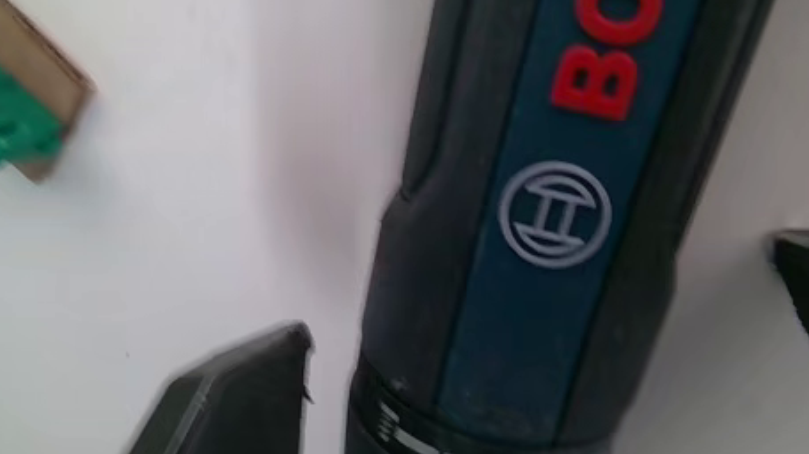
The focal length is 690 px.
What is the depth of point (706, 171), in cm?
7.4
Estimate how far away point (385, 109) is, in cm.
10.1
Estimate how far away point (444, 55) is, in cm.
7.3
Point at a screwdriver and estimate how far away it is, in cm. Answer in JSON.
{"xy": [582, 192], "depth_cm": 7.0}
